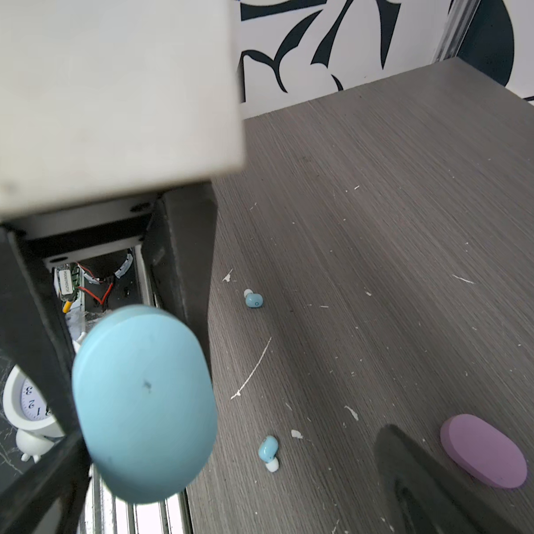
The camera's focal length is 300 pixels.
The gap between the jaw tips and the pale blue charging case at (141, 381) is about 37 mm.
